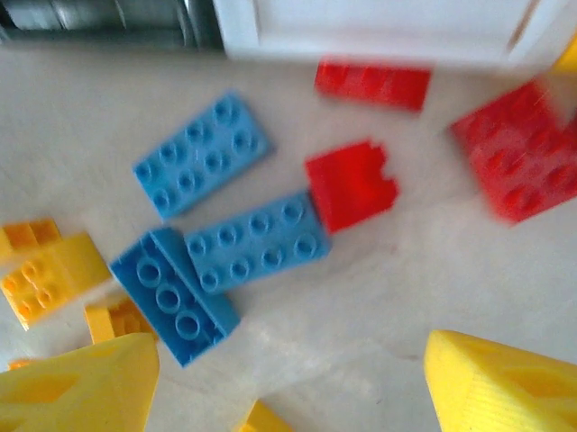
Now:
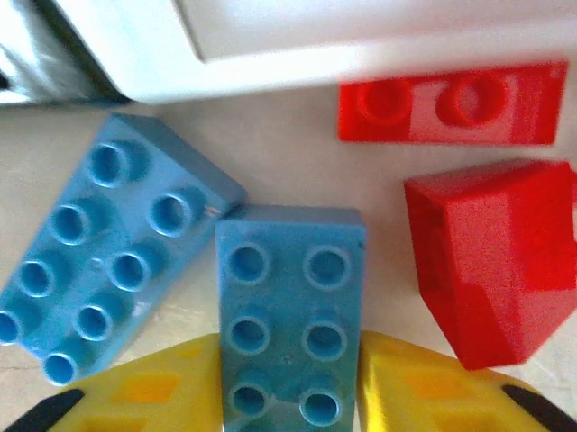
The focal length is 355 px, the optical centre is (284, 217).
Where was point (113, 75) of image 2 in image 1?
[226, 37]
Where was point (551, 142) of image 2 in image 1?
[418, 109]
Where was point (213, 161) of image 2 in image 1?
[255, 98]
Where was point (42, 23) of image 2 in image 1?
[207, 14]
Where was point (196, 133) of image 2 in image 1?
[249, 82]
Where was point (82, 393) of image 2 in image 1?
on the gripper
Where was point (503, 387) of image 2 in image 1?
on the gripper
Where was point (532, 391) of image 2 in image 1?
on the gripper
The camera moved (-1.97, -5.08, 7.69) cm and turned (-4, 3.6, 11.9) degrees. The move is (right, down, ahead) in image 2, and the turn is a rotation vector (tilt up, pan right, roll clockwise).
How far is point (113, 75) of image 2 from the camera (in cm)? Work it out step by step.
In image 1: (226, 37)
Lens distortion: small
Corrected for the turn = (226, 37) rotated by (4, -3.6, -11.9) degrees = (160, 21)
Parallax in y = 21 - 75 = -54 px
Pixels from centre = 21 - 217 = -196 px
Depth = (focal length × move down - pixels from centre × move ahead) / parallax = (355 × (-5.08) - (-196) × 7.69) / (-54) = (-1803.4 - (-1507.24)) / (-54) = -296.16 / (-54) = 5.5 cm
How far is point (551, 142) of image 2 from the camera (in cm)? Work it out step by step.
In image 1: (418, 109)
Lens distortion: small
Corrected for the turn = (418, 109) rotated by (4, -3.6, -11.9) degrees = (369, 60)
Parallax in x = 369 - 551 = -182 px
Pixels from centre = 369 - 284 = 85 px
Depth = (focal length × move right - pixels from centre × move ahead) / parallax = (355 × (-1.97) - 85 × 7.69) / (-182) = (-699.35 - 653.65) / (-182) = -1353 / (-182) = 7.4 cm
